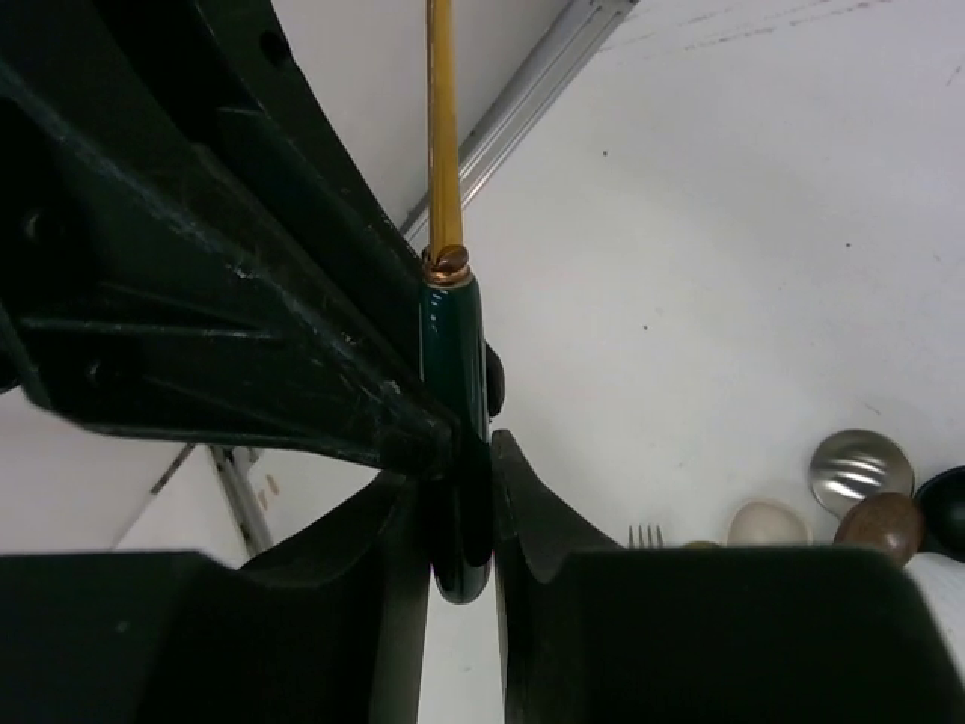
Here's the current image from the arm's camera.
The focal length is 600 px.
With respect to the gripper tips, the lateral displacement of the brown spoon is 20.1 centimeters right.
The approach depth from the fingertips to the brown spoon is about 4.4 centimeters.
